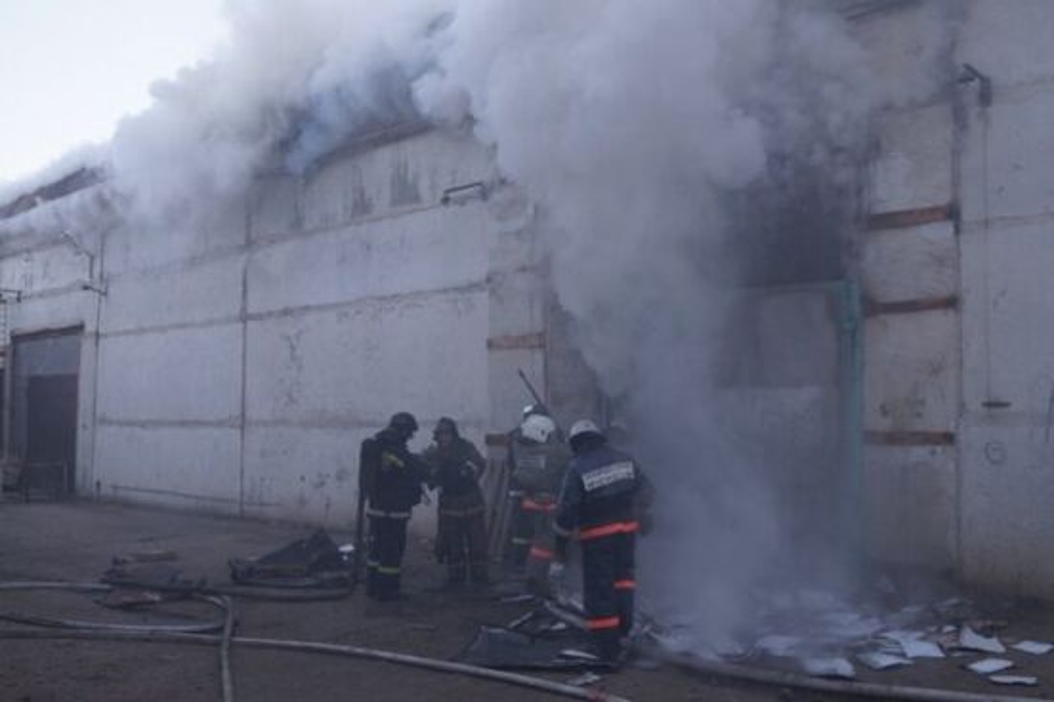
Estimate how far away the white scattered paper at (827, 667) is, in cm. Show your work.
Opposite edges: (800, 665), (855, 668)
Real span ≈ 32.2 cm
Span in pixels = √((855 - 800)² + (668 - 665)²) = 55 px
Focal length ≈ 960 px
Distance from the camera = focal length · real span / span in pixels = 960 · 32.2 / 55 = 562.0 cm
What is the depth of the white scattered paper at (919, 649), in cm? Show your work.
Opposite edges: (901, 646), (944, 653)
Real span ≈ 27.3 cm
Span in pixels = √((944 - 901)² + (653 - 646)²) = 44 px
Distance from the camera = focal length · real span / span in pixels = 960 · 27.3 / 44 = 595.6 cm
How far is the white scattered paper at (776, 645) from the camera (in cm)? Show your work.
Opposite edges: (755, 644), (798, 647)
Real span ≈ 27.9 cm
Span in pixels = √((798 - 755)² + (647 - 644)²) = 43 px
Distance from the camera = focal length · real span / span in pixels = 960 · 27.9 / 43 = 622.9 cm
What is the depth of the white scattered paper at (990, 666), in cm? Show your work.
Opposite edges: (970, 670), (1011, 660)
Real span ≈ 24.7 cm
Span in pixels = √((1011 - 970)² + (670 - 660)²) = 42 px
Distance from the camera = focal length · real span / span in pixels = 960 · 24.7 / 42 = 564.6 cm
